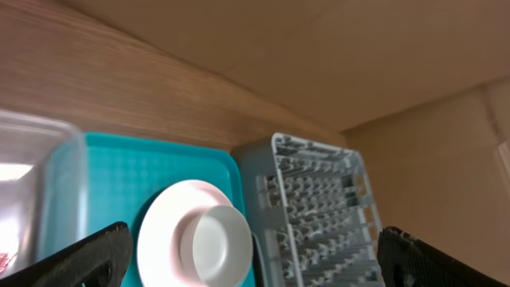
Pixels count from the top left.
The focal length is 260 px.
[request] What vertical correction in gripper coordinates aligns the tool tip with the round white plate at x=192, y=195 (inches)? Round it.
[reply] down by 7
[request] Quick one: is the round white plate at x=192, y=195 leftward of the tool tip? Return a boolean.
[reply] True
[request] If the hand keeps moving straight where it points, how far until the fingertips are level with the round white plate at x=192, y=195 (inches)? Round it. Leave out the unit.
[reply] 10
